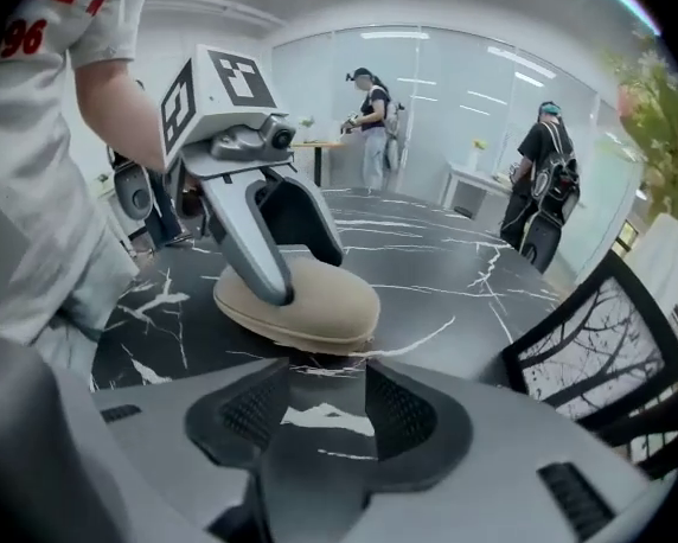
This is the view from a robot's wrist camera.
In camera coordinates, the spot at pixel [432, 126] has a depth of 1691 mm.
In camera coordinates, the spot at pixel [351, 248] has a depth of 285 mm.
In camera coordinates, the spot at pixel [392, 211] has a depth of 414 mm.
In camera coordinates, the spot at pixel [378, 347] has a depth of 163 mm.
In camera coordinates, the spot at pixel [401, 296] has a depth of 214 mm.
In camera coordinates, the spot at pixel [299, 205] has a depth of 163 mm.
